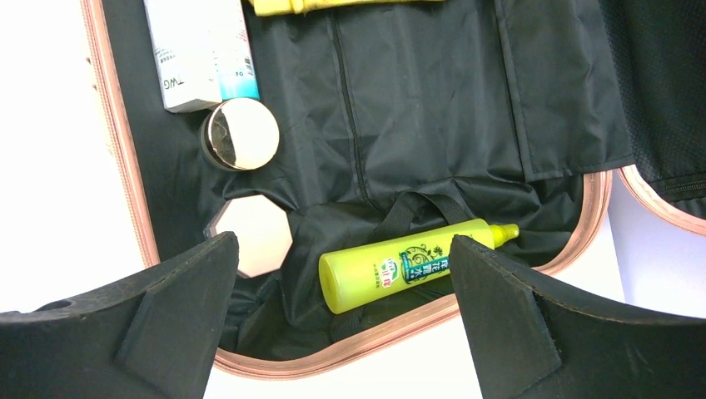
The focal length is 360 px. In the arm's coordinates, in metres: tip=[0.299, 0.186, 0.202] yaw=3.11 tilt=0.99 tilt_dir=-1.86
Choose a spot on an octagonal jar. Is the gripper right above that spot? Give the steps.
Octagonal jar: at (259, 233)
Going straight down, the gripper lands at: (273, 232)
Offset right in the image ≈ -0.013 m
Offset up in the image ≈ 0.000 m
Image right, in the arm's axes = (cos(yaw), sin(yaw)) = (cos(3.11), sin(3.11)) = (-1.000, 0.032)
Image up, in the arm's axes = (-sin(yaw), cos(yaw)) = (-0.032, -1.000)
Move = offset right * image right + offset up * image up = -0.013 * (-1.000, 0.032) + 0.000 * (-0.032, -1.000) = (0.013, 0.000) m
Target = tip + move = (0.299, 0.186) + (0.013, 0.000) = (0.312, 0.186) m
Distance to move = sqrt(0.013^2 + 0.000^2) = 0.013 m
Lined up (within 0.02 m)? 0.013 < 0.02, so yes
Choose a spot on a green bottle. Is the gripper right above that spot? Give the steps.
Green bottle: at (407, 270)
Going straight down, the gripper lands at: (273, 232)
Offset right in the image ≈ 0.104 m
Offset up in the image ≈ -0.031 m
Image right, in the arm's axes = (cos(yaw), sin(yaw)) = (cos(3.11), sin(3.11)) = (-1.000, 0.032)
Image up, in the arm's axes = (-sin(yaw), cos(yaw)) = (-0.032, -1.000)
Move = offset right * image right + offset up * image up = 0.104 * (-1.000, 0.032) + (-0.031) * (-0.032, -1.000) = (-0.103, 0.034) m
Target = tip + move = (0.299, 0.186) + (-0.103, 0.034) = (0.196, 0.220) m
Distance to move = sqrt((-0.103)^2 + 0.034^2) = 0.108 m
Lined up (within 0.02 m)? 0.108 >= 0.02, so no
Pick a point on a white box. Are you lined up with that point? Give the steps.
White box: at (200, 50)
Going straight down, the gripper lands at: (273, 232)
Offset right in the image ≈ -0.061 m
Offset up in the image ≈ 0.134 m
Image right, in the arm's axes = (cos(yaw), sin(yaw)) = (cos(3.11), sin(3.11)) = (-1.000, 0.032)
Image up, in the arm's axes = (-sin(yaw), cos(yaw)) = (-0.032, -1.000)
Move = offset right * image right + offset up * image up = -0.061 * (-1.000, 0.032) + 0.134 * (-0.032, -1.000) = (0.057, -0.136) m
Target = tip + move = (0.299, 0.186) + (0.057, -0.136) = (0.356, 0.050) m
Distance to move = sqrt(0.057^2 + (-0.136)^2) = 0.147 m
Lined up (within 0.02 m)? 0.147 >= 0.02, so no
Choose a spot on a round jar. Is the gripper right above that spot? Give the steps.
Round jar: at (241, 135)
Going straight down, the gripper lands at: (273, 232)
Offset right in the image ≈ -0.029 m
Offset up in the image ≈ 0.074 m
Image right, in the arm's axes = (cos(yaw), sin(yaw)) = (cos(3.11), sin(3.11)) = (-1.000, 0.032)
Image up, in the arm's axes = (-sin(yaw), cos(yaw)) = (-0.032, -1.000)
Move = offset right * image right + offset up * image up = -0.029 * (-1.000, 0.032) + 0.074 * (-0.032, -1.000) = (0.027, -0.075) m
Target = tip + move = (0.299, 0.186) + (0.027, -0.075) = (0.326, 0.111) m
Distance to move = sqrt(0.027^2 + (-0.075)^2) = 0.080 m
Lined up (within 0.02 m)? 0.080 >= 0.02, so no
